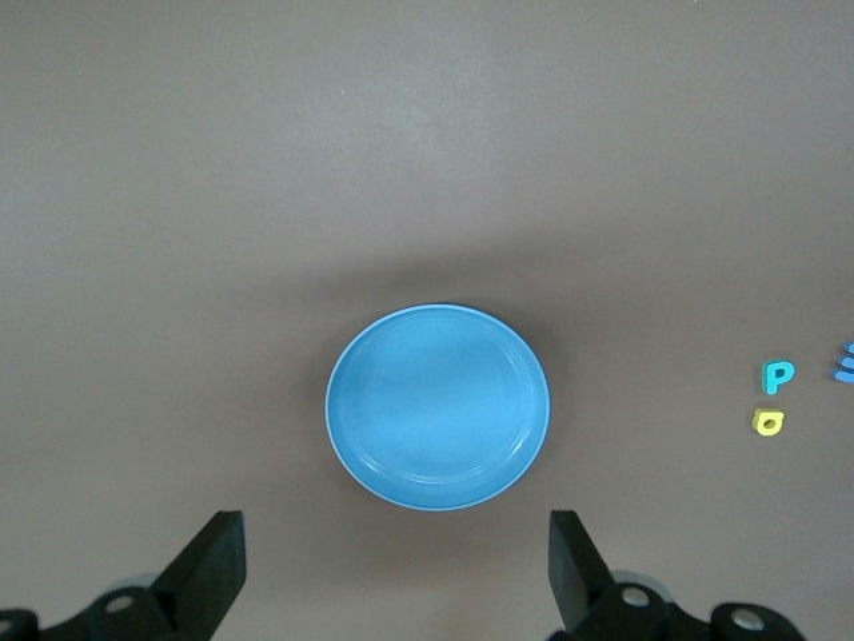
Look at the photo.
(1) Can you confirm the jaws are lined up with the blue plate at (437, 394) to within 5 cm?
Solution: yes
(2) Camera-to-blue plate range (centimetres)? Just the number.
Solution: 47.1
